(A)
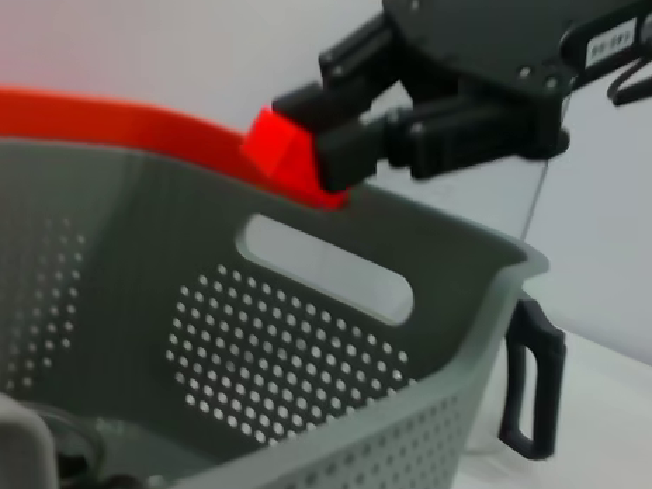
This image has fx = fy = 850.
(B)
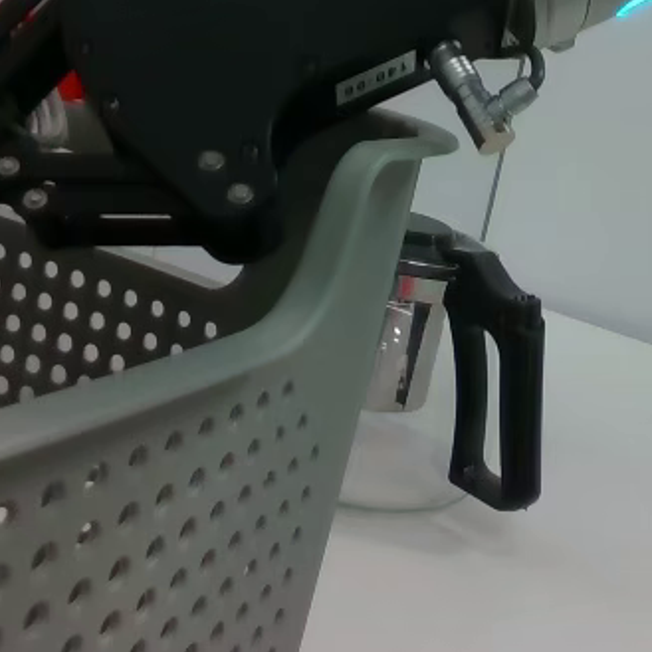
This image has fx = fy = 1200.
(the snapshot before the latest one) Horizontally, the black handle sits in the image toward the right.
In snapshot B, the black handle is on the right.
